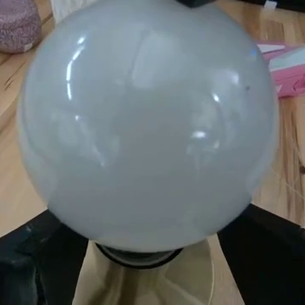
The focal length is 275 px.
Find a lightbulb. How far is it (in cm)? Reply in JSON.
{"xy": [146, 127], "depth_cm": 5.8}
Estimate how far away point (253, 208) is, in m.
0.086
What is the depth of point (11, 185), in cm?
20.1
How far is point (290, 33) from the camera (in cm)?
34.4
